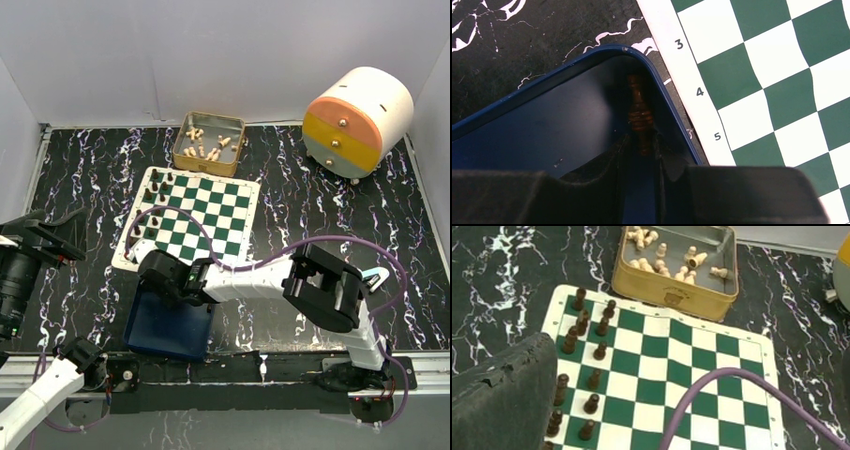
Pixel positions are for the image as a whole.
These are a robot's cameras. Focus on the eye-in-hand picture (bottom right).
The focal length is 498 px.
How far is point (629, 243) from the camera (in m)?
0.81
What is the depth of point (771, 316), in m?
0.82
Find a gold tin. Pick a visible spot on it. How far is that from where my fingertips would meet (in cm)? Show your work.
Where the fingertips would meet: at (697, 346), depth: about 14.9 cm
Gold tin: at (670, 288), depth: about 71.9 cm
Forward = object depth - fingertip depth = 71.9 - 14.9 = 57.0 cm
Right of the fingertips: about -4.8 cm
Down from the fingertips: about -1.6 cm
Straight-line distance = sqrt(forward^2 + right^2 + down^2) = sqrt(57.0^2 + (-4.8)^2 + (-1.6)^2) = 57.2 cm
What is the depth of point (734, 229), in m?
0.94
